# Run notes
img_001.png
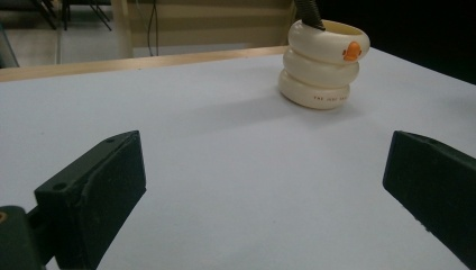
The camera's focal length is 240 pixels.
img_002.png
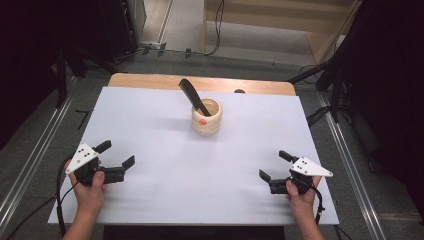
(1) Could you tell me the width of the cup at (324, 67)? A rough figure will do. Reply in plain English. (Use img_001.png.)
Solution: I'd estimate 0.10 m.
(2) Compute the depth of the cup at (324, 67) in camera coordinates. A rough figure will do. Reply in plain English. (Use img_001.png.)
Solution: About 0.30 m.
